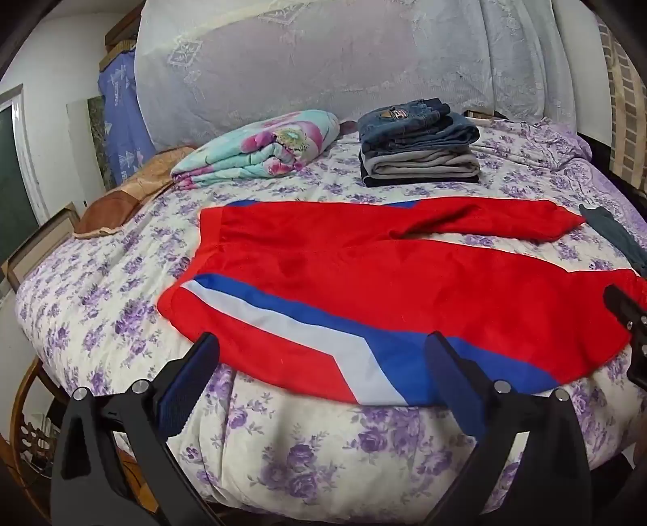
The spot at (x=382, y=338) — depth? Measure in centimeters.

About 18.4 centimeters from the camera.

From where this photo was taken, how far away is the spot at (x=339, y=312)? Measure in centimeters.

Roughly 21.5 centimeters from the viewpoint.

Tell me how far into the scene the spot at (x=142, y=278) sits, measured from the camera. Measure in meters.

I'd estimate 0.291 meters.

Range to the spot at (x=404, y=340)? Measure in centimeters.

Roughly 18.0 centimeters from the viewpoint.

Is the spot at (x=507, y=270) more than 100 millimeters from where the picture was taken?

Yes.

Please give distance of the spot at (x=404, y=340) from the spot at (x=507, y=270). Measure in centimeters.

Just about 15.1 centimeters.

